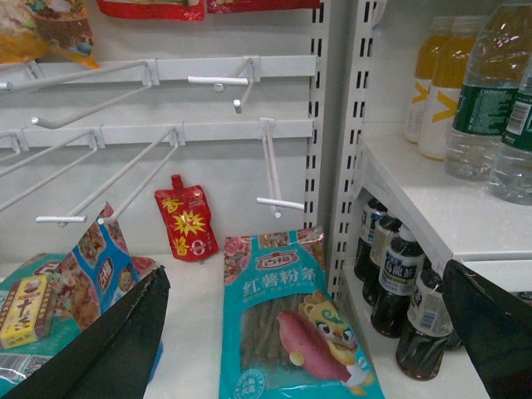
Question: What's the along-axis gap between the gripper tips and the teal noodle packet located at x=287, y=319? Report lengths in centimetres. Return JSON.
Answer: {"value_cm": 25.7}

